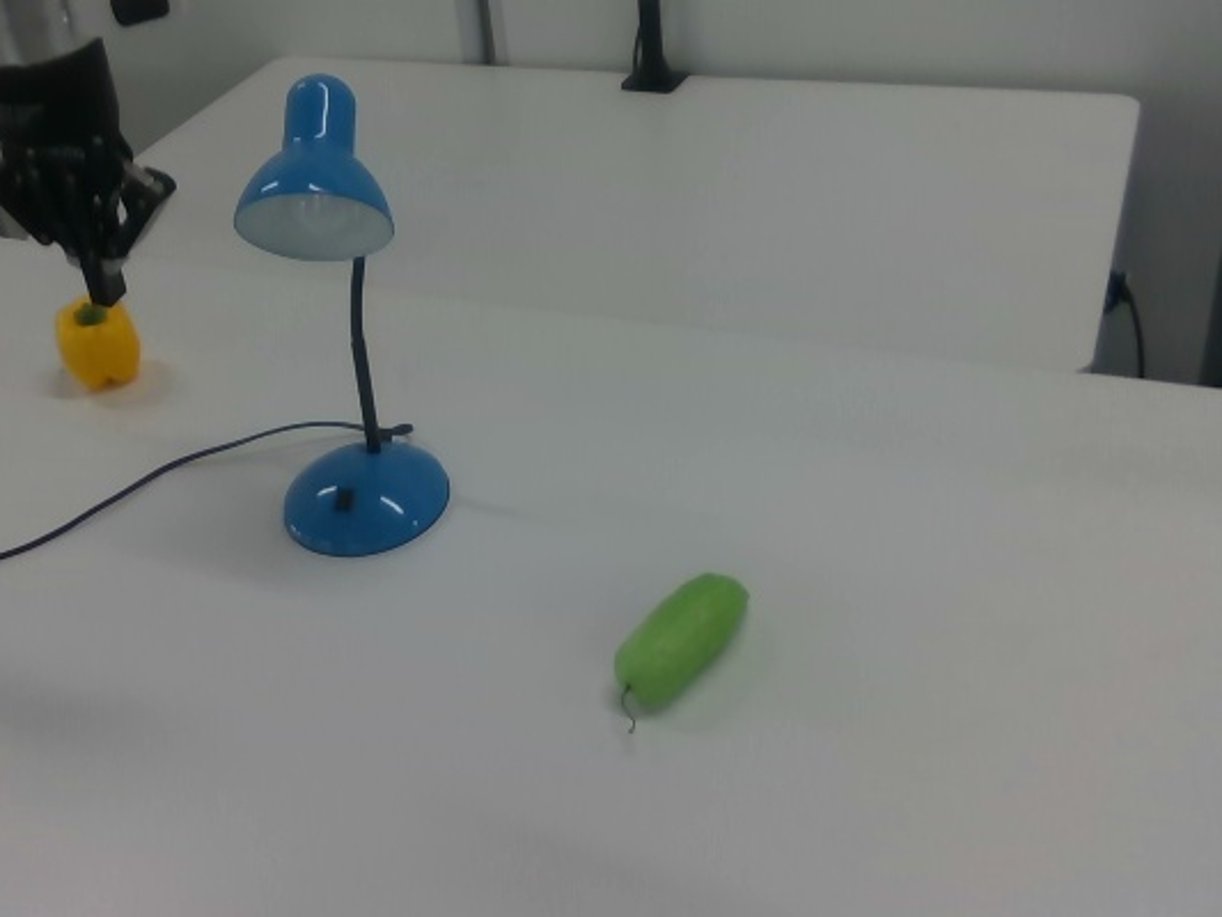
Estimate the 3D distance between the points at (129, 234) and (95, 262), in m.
0.042
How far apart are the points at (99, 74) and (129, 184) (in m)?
0.068
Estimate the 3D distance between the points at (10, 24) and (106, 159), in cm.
10.1
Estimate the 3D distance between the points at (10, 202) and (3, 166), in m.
0.023
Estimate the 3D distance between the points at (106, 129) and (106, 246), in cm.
8.5
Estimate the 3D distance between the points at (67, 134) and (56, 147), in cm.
1.1
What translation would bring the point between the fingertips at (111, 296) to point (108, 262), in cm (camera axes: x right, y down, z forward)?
0.6, -2.0, -2.9
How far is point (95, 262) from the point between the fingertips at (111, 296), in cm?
3.7
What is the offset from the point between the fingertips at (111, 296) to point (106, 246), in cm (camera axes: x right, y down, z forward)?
0.7, -3.0, -3.7
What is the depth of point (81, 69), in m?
0.786
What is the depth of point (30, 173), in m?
0.834
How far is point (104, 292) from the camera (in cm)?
88.9
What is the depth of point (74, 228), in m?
0.864
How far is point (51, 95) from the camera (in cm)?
78.1
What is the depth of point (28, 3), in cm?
74.3
